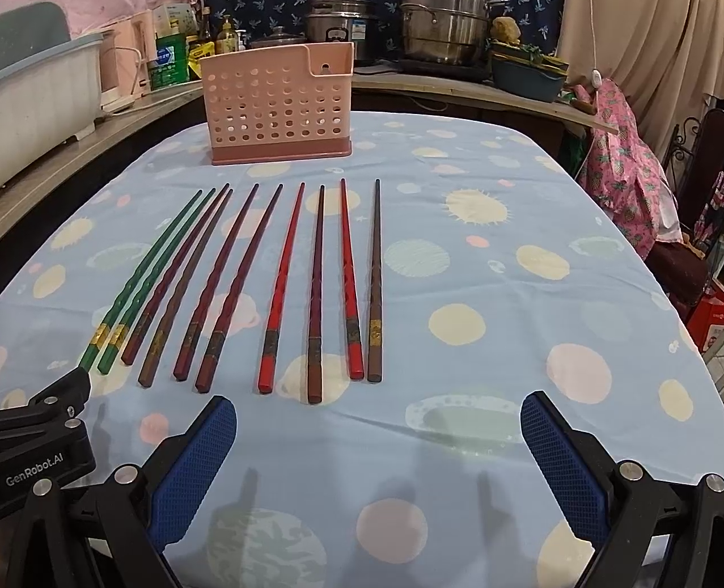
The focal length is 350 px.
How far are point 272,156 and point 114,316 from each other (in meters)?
0.280

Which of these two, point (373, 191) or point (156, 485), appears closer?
point (156, 485)

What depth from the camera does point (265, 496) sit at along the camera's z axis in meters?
0.133

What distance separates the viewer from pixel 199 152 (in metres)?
0.450

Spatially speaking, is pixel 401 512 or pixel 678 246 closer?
pixel 401 512

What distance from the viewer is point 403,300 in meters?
0.226

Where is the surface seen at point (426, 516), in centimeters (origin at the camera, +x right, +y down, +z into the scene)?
(2.6, 9.5, 12.6)

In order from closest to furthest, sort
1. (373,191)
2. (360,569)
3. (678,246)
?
(360,569)
(373,191)
(678,246)

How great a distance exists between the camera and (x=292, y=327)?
0.685 ft

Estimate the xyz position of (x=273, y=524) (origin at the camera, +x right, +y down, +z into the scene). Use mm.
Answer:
(-39, 97, 123)

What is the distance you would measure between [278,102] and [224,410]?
371 mm

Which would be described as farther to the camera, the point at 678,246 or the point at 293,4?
the point at 293,4

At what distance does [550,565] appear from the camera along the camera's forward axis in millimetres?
102

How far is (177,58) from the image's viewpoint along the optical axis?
0.716m

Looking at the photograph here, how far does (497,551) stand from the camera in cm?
11.1

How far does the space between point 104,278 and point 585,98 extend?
1404mm

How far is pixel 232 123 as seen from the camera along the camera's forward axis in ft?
1.234

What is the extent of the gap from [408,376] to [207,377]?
0.110 metres

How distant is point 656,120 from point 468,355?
1.510m

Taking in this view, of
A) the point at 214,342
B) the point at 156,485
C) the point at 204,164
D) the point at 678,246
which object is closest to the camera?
the point at 156,485

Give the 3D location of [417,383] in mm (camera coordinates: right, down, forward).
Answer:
(29, 47, 180)

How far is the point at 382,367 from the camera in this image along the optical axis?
0.188 meters

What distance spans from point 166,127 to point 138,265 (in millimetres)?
539
